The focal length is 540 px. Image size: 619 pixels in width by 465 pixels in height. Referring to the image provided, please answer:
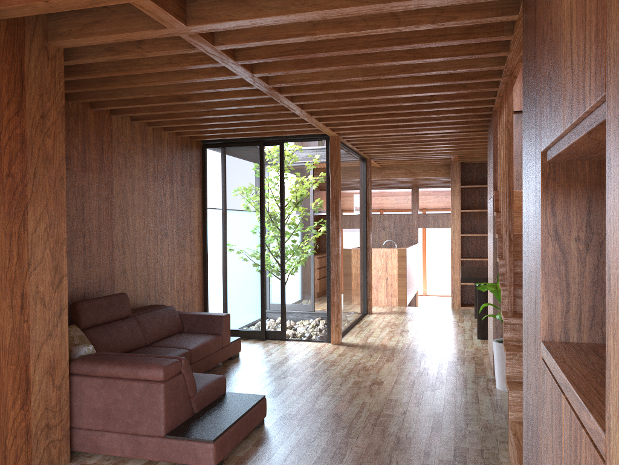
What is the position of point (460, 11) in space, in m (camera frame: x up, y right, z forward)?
(1.08, 0.69, 2.59)

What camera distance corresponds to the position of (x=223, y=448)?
2930mm

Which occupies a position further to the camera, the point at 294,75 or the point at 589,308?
the point at 294,75

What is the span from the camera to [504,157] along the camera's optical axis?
393 cm

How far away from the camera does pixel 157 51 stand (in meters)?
3.02

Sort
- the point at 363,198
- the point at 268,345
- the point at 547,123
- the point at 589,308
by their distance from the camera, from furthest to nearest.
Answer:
the point at 363,198 > the point at 268,345 > the point at 589,308 > the point at 547,123

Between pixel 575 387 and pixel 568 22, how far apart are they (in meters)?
0.90

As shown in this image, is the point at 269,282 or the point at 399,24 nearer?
the point at 399,24

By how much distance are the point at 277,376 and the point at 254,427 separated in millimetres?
1317

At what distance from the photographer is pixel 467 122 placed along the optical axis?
208 inches

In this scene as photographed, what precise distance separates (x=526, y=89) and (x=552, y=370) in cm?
121

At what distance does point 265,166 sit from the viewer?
6.18m

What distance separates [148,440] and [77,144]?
2.50m

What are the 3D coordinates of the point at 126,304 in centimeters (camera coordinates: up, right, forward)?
(-58, -161, 450)

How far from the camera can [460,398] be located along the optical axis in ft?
13.3

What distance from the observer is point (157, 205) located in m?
5.40

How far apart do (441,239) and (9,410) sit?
1141cm

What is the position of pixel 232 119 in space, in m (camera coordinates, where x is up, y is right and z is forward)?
(1.08, -0.80, 5.02)

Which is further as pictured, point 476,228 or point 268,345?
point 476,228

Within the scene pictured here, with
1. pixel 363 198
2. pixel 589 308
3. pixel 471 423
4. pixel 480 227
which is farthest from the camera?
pixel 480 227

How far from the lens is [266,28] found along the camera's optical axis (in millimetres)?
2846

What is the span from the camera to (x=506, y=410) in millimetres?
3777

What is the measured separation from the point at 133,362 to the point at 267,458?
36.4 inches
